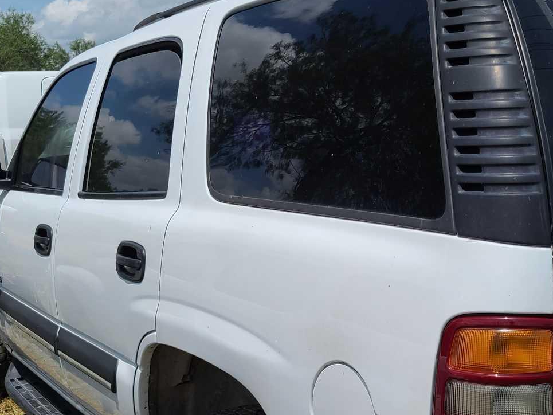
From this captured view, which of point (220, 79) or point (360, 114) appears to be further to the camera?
point (220, 79)

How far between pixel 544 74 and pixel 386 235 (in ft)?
1.46

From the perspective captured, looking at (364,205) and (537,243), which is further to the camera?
(364,205)

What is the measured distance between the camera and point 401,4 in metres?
1.79

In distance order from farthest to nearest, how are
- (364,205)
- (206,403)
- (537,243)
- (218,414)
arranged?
1. (206,403)
2. (218,414)
3. (364,205)
4. (537,243)

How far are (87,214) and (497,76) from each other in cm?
177

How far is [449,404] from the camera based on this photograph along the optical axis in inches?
56.3

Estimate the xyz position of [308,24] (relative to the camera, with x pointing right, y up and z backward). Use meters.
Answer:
(0.08, 0.46, -2.07)

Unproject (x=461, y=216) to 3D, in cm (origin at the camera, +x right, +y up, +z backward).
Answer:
(35, -2, -148)

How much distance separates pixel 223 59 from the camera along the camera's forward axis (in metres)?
2.37

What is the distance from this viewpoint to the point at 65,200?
3.16 m

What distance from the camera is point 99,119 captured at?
10.2 feet

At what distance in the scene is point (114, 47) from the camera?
10.4 feet

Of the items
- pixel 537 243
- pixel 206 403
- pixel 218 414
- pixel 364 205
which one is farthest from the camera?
pixel 206 403

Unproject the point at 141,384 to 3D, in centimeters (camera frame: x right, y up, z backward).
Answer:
(-42, -56, -249)

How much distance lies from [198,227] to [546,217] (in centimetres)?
105

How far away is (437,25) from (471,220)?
450mm

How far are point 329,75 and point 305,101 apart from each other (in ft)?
0.32

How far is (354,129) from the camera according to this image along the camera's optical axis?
1.80 m

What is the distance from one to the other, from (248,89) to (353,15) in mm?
411

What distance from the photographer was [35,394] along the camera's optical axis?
3754mm

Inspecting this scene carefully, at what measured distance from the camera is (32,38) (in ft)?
218

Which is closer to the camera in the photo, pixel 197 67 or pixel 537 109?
pixel 537 109
